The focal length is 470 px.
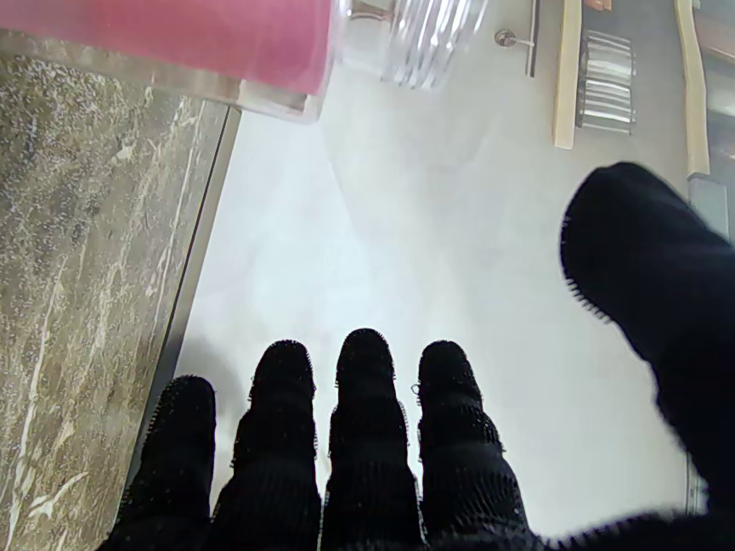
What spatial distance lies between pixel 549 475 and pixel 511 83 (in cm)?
50.4

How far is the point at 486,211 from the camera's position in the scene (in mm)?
585

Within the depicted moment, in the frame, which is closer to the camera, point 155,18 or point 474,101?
point 155,18

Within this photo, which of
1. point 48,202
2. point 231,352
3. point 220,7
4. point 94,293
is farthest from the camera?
point 231,352

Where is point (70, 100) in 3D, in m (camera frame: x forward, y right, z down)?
(0.195, -0.124, -0.073)

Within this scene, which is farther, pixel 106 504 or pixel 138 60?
pixel 106 504

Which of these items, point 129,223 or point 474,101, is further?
point 474,101

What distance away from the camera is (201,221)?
48.0 cm

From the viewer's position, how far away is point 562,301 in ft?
1.865

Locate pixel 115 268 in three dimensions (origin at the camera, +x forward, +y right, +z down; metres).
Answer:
(0.280, -0.151, -0.004)

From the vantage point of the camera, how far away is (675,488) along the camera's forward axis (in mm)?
530

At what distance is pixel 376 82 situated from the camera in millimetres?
616

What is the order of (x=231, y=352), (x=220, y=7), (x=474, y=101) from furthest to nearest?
(x=474, y=101) > (x=231, y=352) > (x=220, y=7)

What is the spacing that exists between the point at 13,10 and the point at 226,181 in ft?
1.546

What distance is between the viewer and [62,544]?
28.6cm

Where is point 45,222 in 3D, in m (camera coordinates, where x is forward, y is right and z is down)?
(0.196, -0.134, -0.022)

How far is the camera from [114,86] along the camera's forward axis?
0.756ft

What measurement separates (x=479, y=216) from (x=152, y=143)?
401 mm

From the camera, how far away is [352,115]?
601 millimetres

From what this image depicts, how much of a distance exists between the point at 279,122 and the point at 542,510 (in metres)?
0.556

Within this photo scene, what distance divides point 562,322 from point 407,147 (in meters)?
0.293

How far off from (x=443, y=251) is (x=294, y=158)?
217 mm

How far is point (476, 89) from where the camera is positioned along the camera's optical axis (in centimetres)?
62.4
